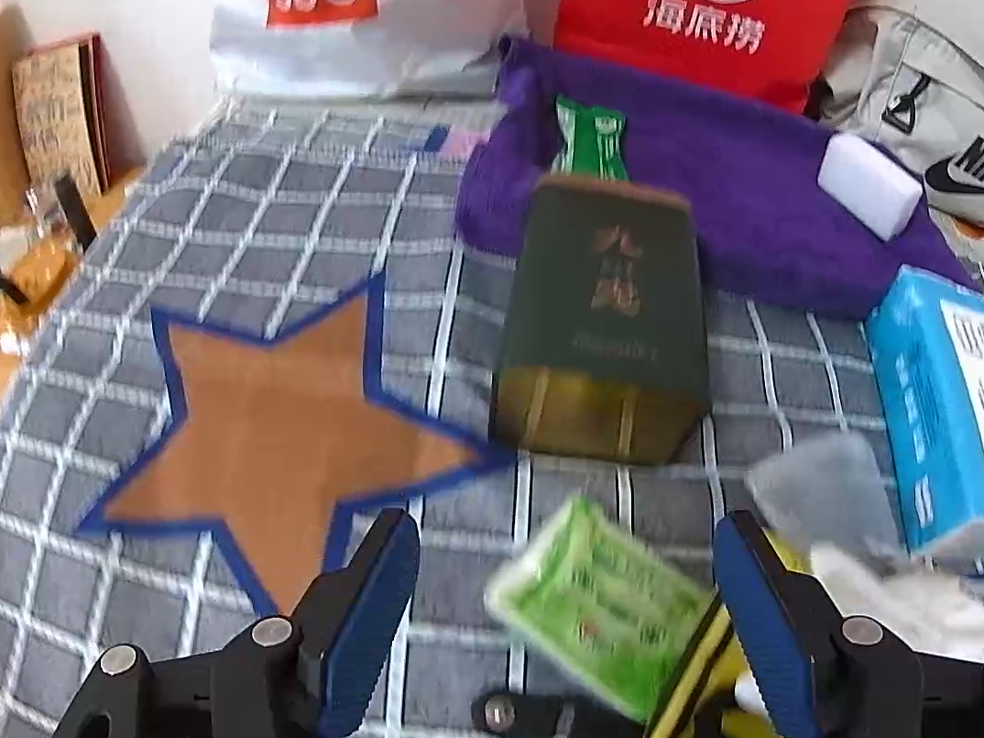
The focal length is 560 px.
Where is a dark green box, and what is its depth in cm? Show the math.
Position in the image: (604, 326)
Endpoints: (508, 307), (705, 332)
Size in the image = √((705 - 508)² + (332 - 307)²) = 199 px
Real size ≈ 7.6 cm
Depth = focal length × real size / size in the image = 560 × 7.6 / 199 = 21.4 cm
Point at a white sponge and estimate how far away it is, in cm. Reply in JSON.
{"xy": [869, 184], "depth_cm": 37.2}
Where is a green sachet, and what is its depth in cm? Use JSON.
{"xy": [590, 143], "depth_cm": 36.6}
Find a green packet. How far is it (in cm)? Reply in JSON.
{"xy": [604, 611], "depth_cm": 17.8}
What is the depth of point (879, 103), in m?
0.415
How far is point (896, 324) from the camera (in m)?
0.288
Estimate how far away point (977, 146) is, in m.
0.398
